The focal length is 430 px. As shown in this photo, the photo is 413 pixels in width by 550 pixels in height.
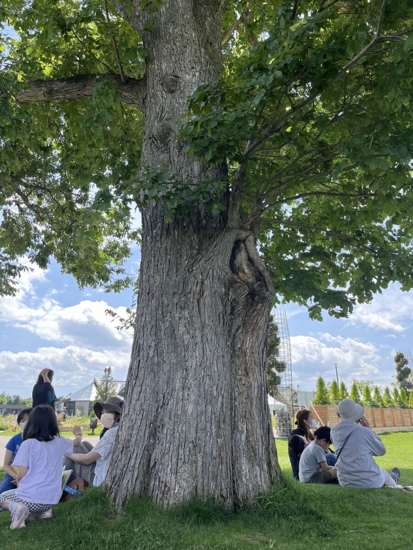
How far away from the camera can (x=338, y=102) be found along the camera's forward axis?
16.7ft

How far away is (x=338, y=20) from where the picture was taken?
5.68 m

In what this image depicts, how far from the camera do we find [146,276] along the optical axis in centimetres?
472

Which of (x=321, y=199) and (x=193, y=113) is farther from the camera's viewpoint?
(x=321, y=199)

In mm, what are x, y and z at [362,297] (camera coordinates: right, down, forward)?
(2615, 372, 7188)

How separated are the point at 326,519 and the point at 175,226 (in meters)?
3.21

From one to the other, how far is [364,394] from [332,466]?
28.8 metres

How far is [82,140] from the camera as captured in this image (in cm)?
774

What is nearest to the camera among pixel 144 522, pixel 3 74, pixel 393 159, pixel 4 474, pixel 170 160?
pixel 144 522

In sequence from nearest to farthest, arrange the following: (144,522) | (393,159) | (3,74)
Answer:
(144,522), (393,159), (3,74)

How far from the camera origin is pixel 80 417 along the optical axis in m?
32.7

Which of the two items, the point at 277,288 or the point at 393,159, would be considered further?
the point at 277,288

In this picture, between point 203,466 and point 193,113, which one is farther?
point 193,113

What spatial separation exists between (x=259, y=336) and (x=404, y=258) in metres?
3.65

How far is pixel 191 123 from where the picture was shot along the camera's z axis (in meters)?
4.23

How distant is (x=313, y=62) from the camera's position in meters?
3.84

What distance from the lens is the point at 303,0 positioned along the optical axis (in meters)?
4.85

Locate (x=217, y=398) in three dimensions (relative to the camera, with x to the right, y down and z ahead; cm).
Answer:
(10, 115, 397)

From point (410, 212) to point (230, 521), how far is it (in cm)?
502

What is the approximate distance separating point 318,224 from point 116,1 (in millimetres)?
4682

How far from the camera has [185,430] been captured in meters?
3.86

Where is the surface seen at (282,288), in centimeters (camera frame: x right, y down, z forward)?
(126, 23, 714)

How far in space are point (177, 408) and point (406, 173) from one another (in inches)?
144
